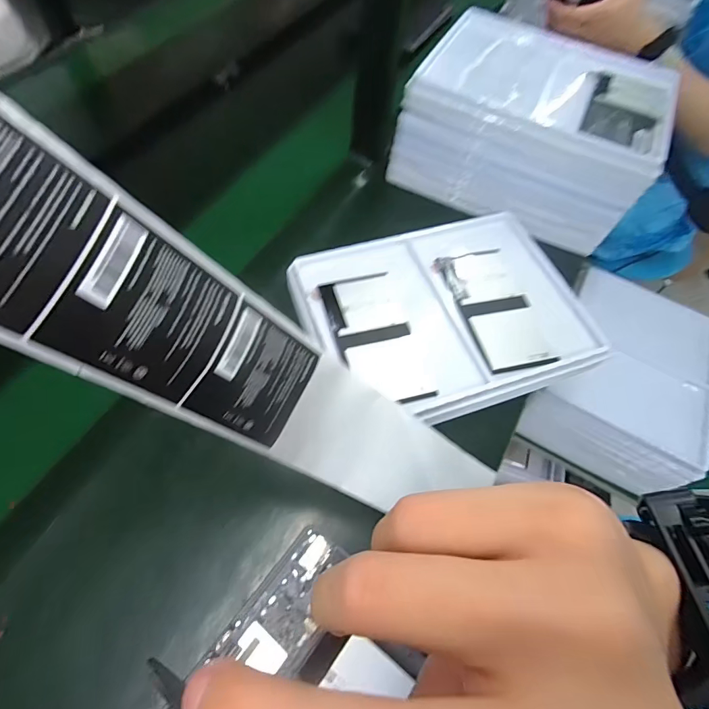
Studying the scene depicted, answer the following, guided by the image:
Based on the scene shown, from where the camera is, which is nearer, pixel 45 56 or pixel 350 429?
pixel 350 429

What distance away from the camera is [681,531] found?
14.8cm

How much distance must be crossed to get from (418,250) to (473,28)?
357 mm

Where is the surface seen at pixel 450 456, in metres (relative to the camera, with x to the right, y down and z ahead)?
(0.095, 0.103, 0.411)

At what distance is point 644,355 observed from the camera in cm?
71.0

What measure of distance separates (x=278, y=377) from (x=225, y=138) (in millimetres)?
605

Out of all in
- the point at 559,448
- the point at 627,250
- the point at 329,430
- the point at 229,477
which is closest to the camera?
the point at 329,430

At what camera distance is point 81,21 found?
0.81 m

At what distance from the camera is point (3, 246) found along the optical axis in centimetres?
15.8

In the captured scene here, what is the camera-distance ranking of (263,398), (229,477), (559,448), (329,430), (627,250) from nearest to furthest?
(263,398), (329,430), (229,477), (559,448), (627,250)

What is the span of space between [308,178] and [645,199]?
704 millimetres

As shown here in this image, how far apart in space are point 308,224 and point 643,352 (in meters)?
0.59

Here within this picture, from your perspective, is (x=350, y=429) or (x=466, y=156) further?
(x=466, y=156)

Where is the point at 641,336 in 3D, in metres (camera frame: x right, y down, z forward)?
(0.481, -0.028, 0.721)

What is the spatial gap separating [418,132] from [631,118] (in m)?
0.27

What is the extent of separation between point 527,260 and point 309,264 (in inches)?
11.31

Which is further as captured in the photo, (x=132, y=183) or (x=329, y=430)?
(x=132, y=183)

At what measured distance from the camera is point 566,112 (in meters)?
0.55

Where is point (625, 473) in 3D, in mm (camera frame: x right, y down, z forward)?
(420, 187, 652)

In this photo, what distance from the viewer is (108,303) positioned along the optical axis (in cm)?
18.9

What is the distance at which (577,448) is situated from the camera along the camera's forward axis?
0.67 m

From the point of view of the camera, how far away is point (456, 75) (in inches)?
22.55

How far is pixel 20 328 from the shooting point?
0.17 meters
